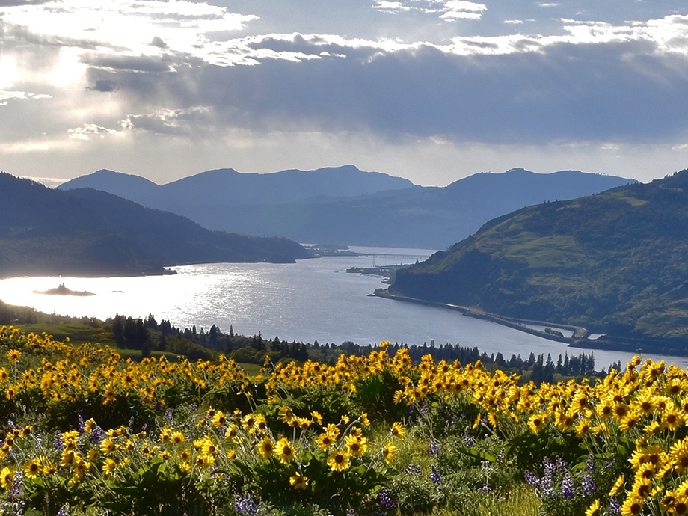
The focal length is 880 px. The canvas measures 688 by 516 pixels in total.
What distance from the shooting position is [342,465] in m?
7.60

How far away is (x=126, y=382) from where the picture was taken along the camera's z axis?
13.1 meters

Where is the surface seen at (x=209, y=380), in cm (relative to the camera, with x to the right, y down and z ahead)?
(-215, 199, 1418)

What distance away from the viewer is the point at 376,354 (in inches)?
534

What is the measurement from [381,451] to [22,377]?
6.89 metres

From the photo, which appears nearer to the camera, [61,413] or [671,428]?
[671,428]

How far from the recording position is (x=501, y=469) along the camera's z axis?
8.39 m

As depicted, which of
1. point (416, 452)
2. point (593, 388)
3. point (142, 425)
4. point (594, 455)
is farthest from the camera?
point (142, 425)

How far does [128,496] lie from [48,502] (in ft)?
2.83

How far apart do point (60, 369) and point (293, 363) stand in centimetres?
369

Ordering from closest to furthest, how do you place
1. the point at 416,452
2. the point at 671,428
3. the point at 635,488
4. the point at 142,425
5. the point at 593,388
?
the point at 635,488
the point at 671,428
the point at 593,388
the point at 416,452
the point at 142,425

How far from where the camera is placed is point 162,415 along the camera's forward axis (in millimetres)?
12391

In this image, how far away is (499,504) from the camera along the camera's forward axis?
7345 mm

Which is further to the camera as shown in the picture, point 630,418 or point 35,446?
point 35,446

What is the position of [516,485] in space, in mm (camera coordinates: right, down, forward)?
(1612, 2129, 8065)

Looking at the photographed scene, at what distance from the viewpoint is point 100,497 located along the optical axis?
767 centimetres

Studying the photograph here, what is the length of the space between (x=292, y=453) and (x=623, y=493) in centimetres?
298

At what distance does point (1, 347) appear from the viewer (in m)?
22.6

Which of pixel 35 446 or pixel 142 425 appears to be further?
pixel 142 425

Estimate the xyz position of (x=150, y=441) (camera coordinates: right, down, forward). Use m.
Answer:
(-2.13, 2.05, 9.76)

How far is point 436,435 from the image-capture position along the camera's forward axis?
10.9 m

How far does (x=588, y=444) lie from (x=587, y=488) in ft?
1.86

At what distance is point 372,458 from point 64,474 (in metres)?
2.93
